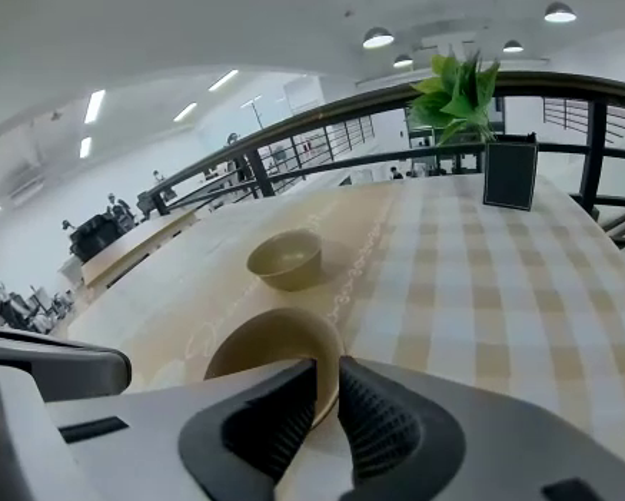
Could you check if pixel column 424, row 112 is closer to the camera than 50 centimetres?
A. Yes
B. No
A
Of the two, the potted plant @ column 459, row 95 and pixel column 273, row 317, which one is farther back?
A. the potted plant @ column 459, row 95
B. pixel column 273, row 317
A
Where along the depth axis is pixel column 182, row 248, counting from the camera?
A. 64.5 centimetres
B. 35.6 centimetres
A
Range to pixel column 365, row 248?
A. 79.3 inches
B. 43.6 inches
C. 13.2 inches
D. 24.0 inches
C
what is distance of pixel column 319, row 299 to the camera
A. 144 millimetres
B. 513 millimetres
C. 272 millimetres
C
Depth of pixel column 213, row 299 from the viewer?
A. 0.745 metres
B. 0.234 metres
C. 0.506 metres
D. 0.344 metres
D
